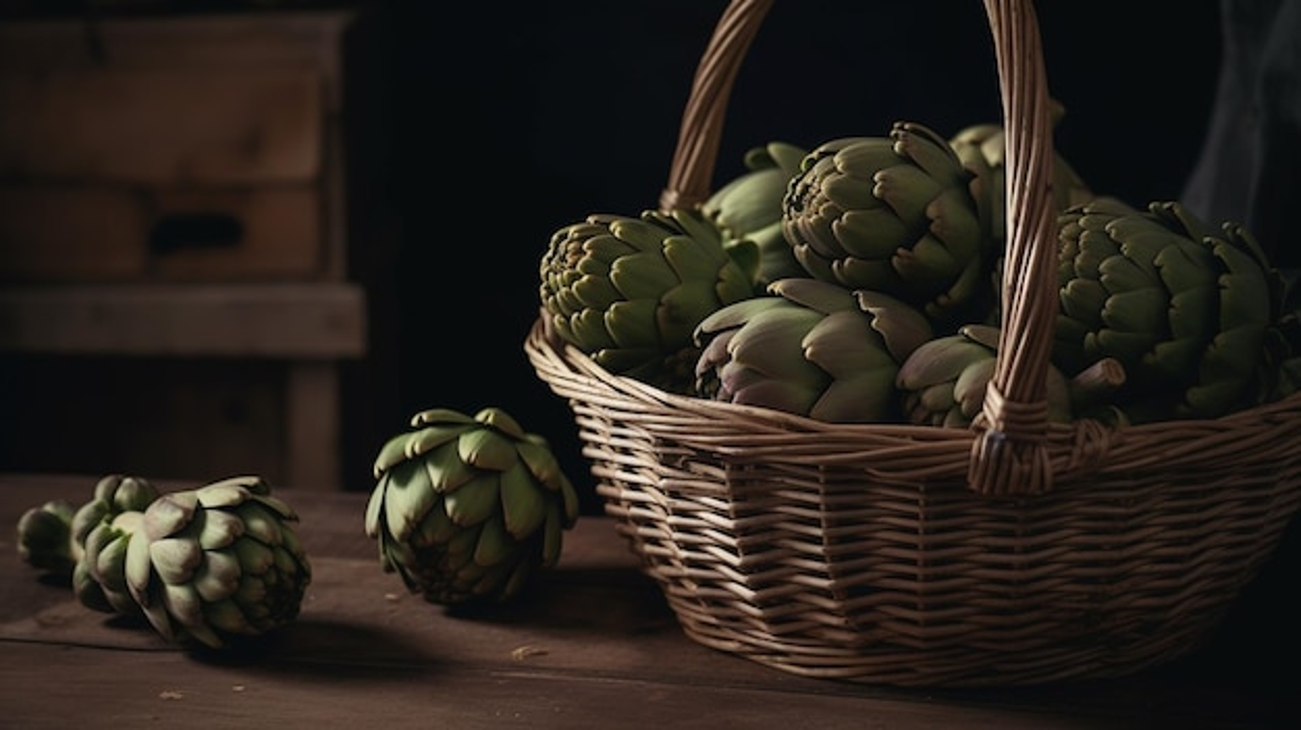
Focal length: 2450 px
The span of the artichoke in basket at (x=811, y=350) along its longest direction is 98 millimeters.
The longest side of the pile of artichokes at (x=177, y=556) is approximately 134 millimeters.
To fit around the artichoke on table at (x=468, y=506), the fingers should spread 97 millimeters.
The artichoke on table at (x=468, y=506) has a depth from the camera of 1132 millimeters.
